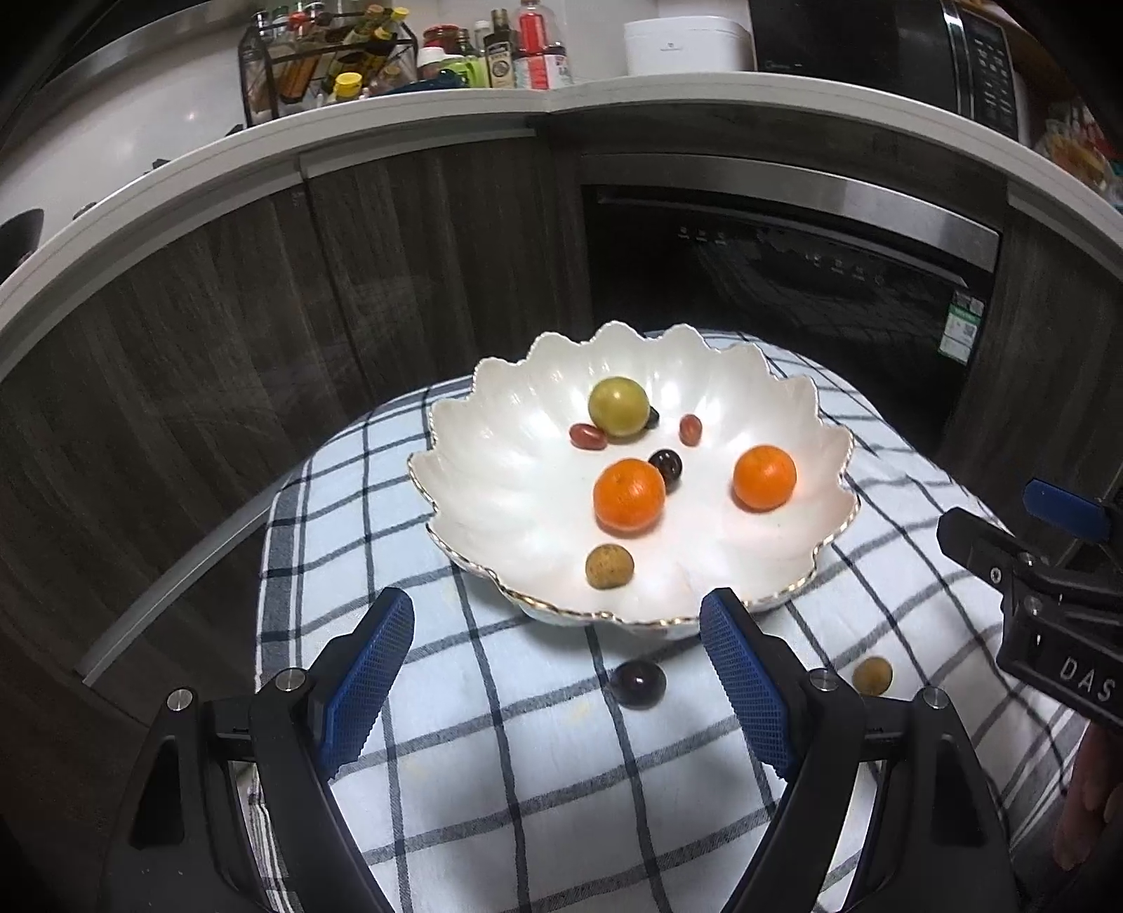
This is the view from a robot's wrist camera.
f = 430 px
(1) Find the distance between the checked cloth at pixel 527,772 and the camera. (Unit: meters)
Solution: 0.18 meters
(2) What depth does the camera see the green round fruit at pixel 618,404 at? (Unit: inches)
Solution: 13 inches
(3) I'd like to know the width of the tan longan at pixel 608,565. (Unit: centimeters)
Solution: 3 centimeters
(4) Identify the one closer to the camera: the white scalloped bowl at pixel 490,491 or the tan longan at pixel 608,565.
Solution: The tan longan
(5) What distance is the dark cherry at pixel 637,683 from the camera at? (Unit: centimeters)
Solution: 19 centimeters
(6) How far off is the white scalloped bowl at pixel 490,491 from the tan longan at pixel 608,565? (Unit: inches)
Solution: 4 inches
